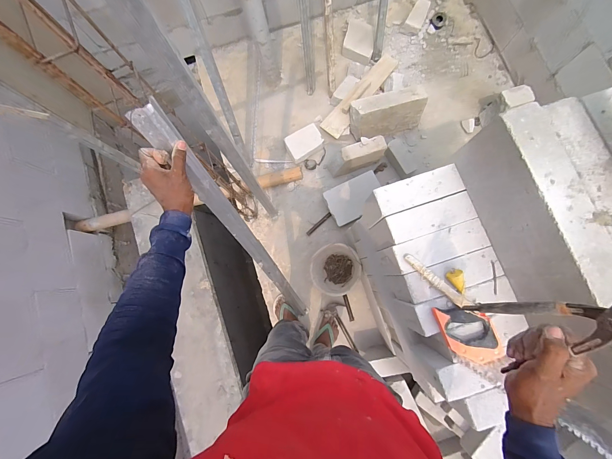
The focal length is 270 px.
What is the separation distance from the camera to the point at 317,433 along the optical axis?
1.038 ft

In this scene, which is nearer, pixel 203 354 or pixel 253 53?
pixel 203 354

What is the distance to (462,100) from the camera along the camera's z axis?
1494 mm

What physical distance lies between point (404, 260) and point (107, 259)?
155.2cm

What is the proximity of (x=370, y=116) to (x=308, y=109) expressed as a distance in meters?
0.385

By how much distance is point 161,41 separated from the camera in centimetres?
36.9

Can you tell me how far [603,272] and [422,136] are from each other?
1214 mm

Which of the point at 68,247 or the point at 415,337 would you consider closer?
the point at 415,337

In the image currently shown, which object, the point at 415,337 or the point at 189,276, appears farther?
the point at 189,276

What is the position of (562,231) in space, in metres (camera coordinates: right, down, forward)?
(0.444, 0.003, 0.472)

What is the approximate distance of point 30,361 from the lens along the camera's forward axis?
990 millimetres

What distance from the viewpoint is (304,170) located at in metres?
1.468

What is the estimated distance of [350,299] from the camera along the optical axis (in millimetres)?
1353

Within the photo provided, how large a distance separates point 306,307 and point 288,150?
819mm

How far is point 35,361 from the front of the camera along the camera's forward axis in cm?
100.8

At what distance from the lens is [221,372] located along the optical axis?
1.281 meters

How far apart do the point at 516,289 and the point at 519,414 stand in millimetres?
351

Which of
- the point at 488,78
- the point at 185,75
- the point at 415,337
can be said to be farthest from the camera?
the point at 488,78

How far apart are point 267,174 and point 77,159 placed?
97.7 cm

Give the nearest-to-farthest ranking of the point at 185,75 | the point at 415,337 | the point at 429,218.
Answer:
1. the point at 185,75
2. the point at 429,218
3. the point at 415,337

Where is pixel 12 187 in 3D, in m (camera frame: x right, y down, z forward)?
(-1.156, -0.165, 1.075)

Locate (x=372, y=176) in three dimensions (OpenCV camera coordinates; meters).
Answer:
(0.337, -0.268, 1.385)

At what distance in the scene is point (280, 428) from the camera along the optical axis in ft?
1.018
